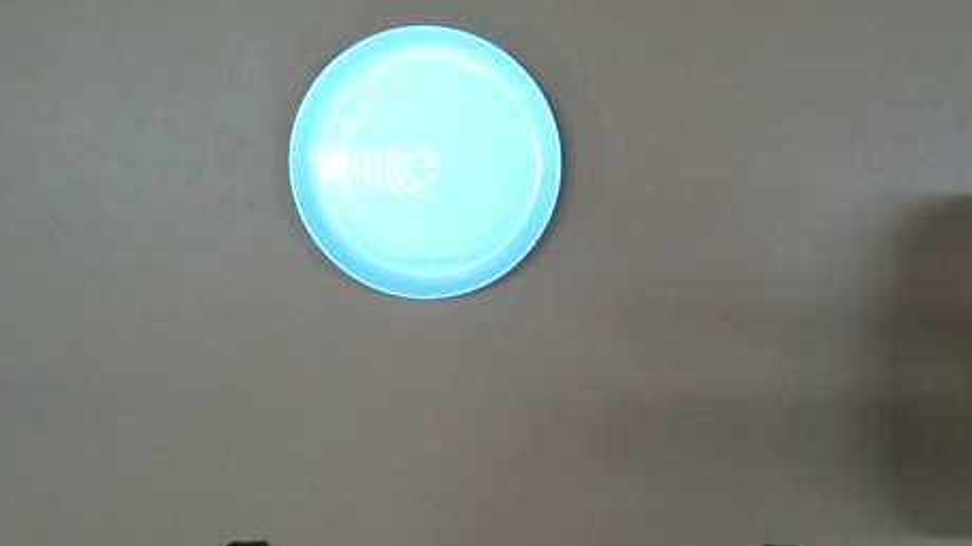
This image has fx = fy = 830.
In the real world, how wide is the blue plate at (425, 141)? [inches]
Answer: About 7.3 inches.
